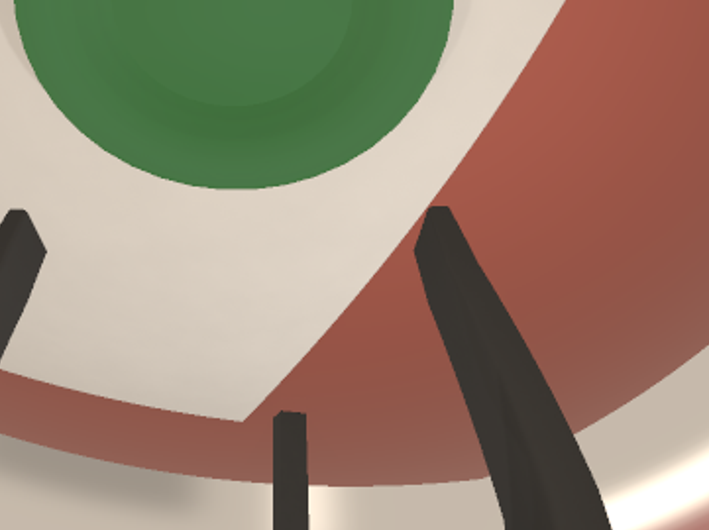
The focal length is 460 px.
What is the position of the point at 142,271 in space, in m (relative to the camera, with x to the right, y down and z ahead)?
(-0.151, 0.008, 0.303)

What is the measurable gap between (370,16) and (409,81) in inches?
1.36

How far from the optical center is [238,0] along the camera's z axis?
0.17 m

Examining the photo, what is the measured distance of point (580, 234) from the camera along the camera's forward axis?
5.522ft

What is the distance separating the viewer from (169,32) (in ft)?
0.56

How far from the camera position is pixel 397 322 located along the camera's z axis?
196.3cm

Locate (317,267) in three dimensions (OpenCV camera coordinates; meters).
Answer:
(-0.026, 0.002, 0.322)

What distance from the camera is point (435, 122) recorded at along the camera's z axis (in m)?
0.24

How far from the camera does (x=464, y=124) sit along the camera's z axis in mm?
243

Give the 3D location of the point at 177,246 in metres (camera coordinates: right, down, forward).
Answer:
(-0.117, -0.011, 0.287)

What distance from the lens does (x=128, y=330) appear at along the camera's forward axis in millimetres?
364

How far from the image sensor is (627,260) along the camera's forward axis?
1.90 m

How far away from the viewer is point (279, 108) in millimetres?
212
